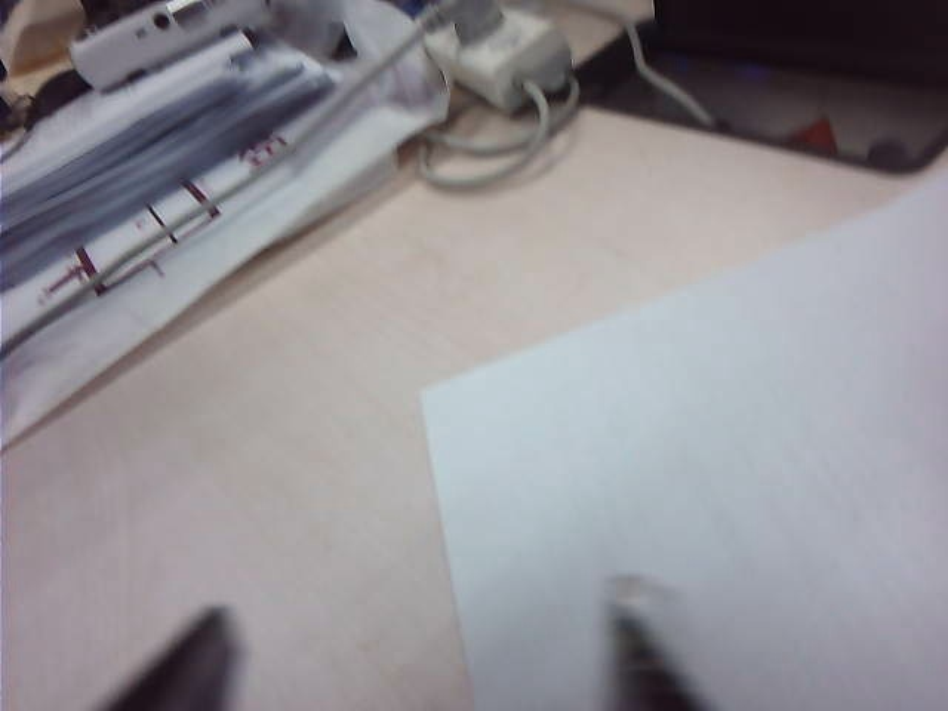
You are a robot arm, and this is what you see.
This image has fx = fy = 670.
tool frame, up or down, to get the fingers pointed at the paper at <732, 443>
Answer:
down
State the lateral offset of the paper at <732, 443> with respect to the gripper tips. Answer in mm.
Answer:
right 97 mm
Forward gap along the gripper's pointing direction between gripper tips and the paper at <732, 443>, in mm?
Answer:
132 mm
